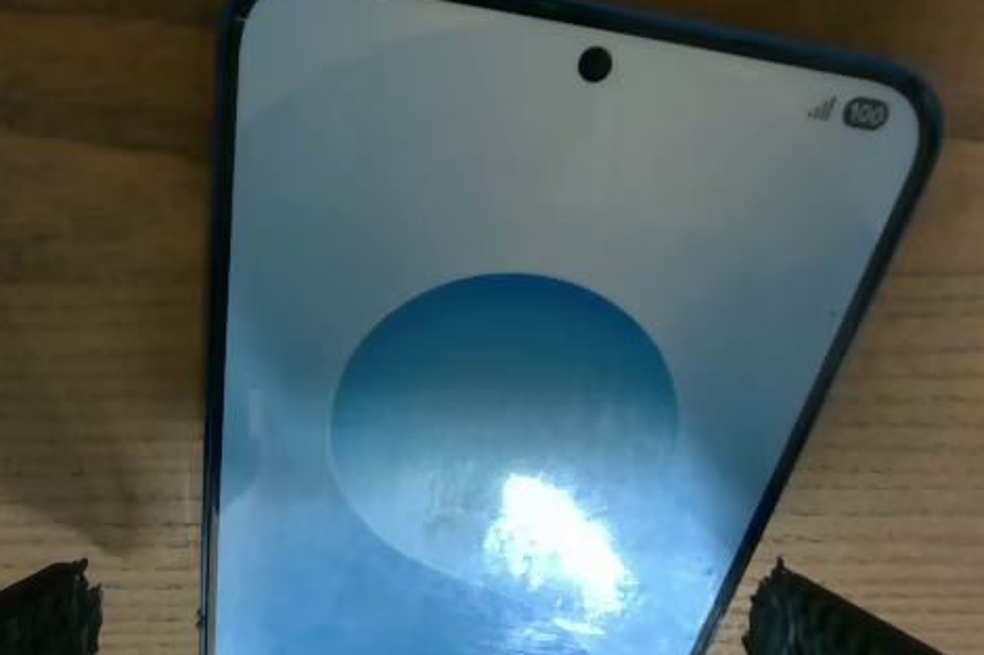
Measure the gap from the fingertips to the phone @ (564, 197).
about 5.8 cm
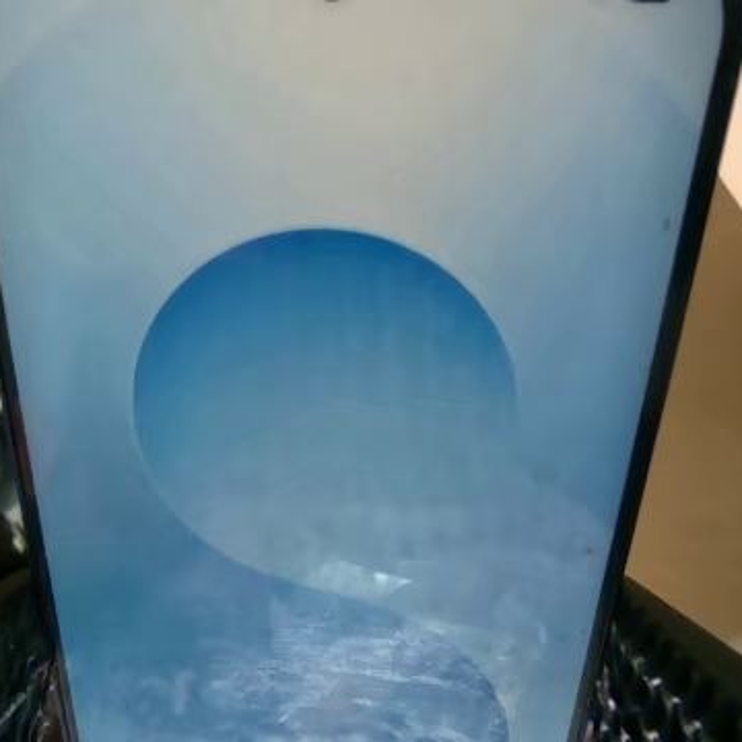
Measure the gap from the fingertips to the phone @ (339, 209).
about 5.7 cm
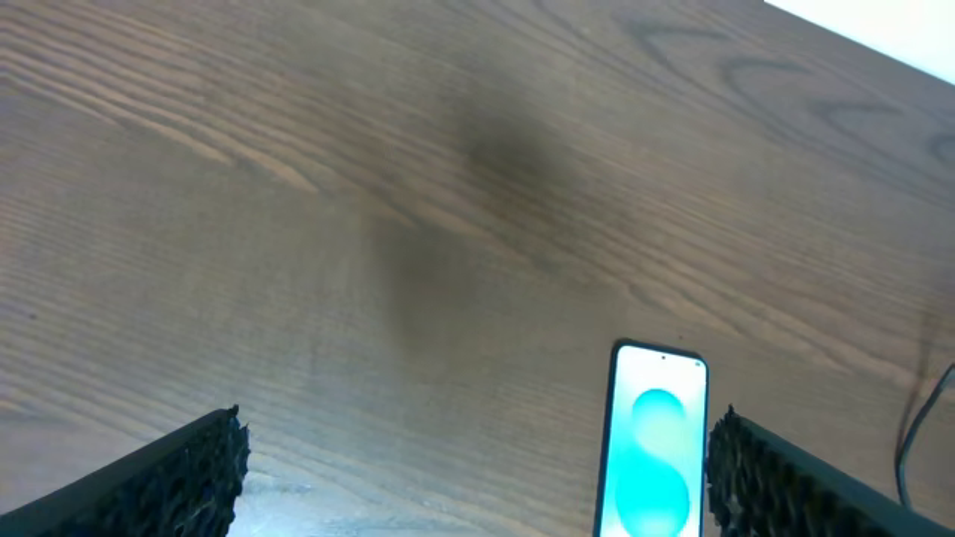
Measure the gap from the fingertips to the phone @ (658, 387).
about 28.7 cm
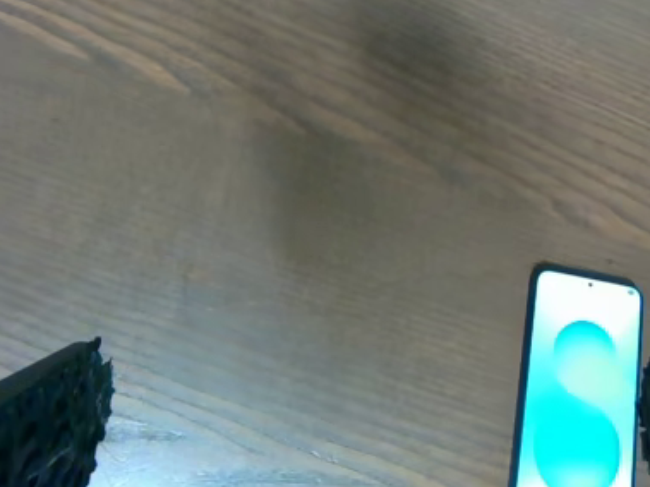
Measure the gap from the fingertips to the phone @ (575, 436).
about 28.5 cm
